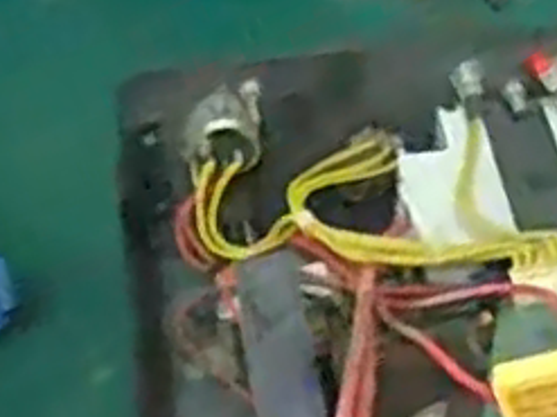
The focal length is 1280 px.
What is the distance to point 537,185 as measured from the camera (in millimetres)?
372

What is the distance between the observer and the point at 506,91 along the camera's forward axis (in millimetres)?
389

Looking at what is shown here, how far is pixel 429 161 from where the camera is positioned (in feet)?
1.263

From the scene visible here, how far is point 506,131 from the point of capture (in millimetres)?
384

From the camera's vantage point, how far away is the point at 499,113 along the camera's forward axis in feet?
1.272

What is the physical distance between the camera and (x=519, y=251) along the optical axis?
1.101 feet
